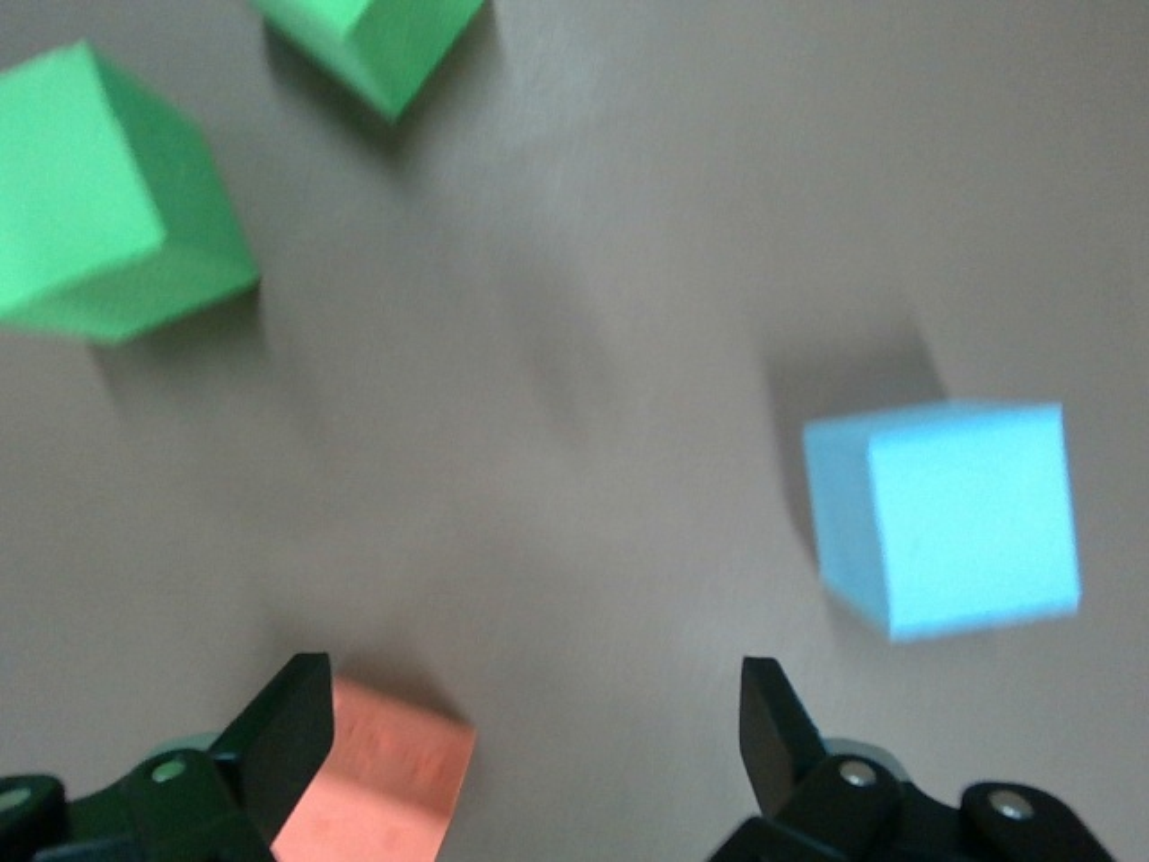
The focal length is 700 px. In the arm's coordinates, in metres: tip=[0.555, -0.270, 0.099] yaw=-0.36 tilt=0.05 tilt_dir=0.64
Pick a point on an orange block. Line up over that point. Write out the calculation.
Orange block: pixel (381, 800)
Going straight down, the gripper lands at: (547, 586)
Error right in the picture: about -0.052 m
Error up in the picture: about -0.052 m
Picture right, in the arm's axes = (cos(yaw), sin(yaw)) = (cos(-0.36), sin(-0.36)) = (0.936, -0.352)
Picture up, in the arm's axes = (-sin(yaw), cos(yaw)) = (0.352, 0.936)
Move = error right * picture right + error up * picture up = -0.052 * (0.936, -0.352) + (-0.052) * (0.352, 0.936) = (-0.067, -0.030) m
Goal = tip + move = (0.555, -0.270) + (-0.067, -0.030) = (0.488, -0.300) m
Length of the move = sqrt((-0.067)^2 + (-0.030)^2) = 0.073 m
Lined up already (within 0.02 m)? 0.073 >= 0.02, so no
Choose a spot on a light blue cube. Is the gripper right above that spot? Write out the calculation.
Light blue cube: pixel (943, 501)
Going straight down, the gripper lands at: (547, 586)
Error right in the picture: about 0.123 m
Error up in the picture: about 0.038 m
Picture right, in the arm's axes = (cos(yaw), sin(yaw)) = (cos(-0.36), sin(-0.36)) = (0.936, -0.352)
Picture up, in the arm's axes = (-sin(yaw), cos(yaw)) = (0.352, 0.936)
Move = error right * picture right + error up * picture up = 0.123 * (0.936, -0.352) + 0.038 * (0.352, 0.936) = (0.129, -0.008) m
Goal = tip + move = (0.555, -0.270) + (0.129, -0.008) = (0.684, -0.278) m
Length of the move = sqrt(0.129^2 + (-0.008)^2) = 0.129 m
Lined up (within 0.02 m)? 0.129 >= 0.02, so no
